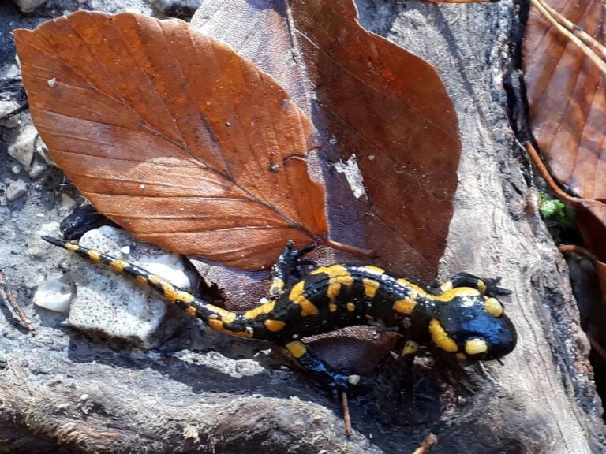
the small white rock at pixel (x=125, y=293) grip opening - 2cm
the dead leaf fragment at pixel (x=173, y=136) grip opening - 4cm
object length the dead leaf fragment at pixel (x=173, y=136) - 7cm
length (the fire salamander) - 10cm
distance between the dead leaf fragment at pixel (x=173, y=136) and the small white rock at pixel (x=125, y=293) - 3cm
